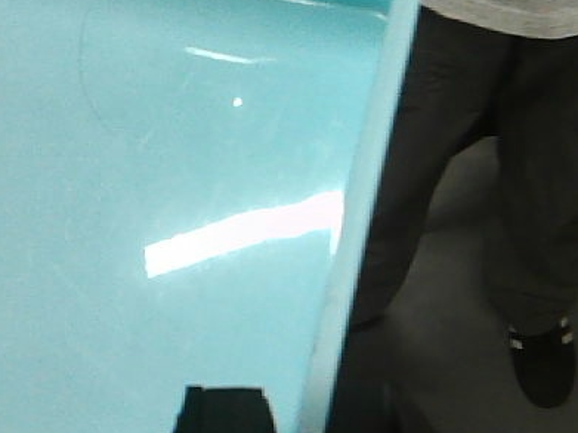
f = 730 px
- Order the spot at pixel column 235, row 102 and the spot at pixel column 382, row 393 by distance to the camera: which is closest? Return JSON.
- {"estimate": "spot at pixel column 382, row 393"}
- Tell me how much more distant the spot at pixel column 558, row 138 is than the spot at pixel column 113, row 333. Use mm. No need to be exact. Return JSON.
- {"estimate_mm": 555}
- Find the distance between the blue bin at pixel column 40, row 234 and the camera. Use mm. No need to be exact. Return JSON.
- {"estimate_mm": 226}
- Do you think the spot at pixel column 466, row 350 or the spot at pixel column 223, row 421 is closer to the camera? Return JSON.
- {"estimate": "spot at pixel column 223, row 421"}
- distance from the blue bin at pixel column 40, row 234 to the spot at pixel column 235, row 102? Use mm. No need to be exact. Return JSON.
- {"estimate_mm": 73}
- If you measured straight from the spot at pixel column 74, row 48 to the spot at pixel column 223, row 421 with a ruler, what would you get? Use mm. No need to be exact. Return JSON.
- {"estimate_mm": 170}
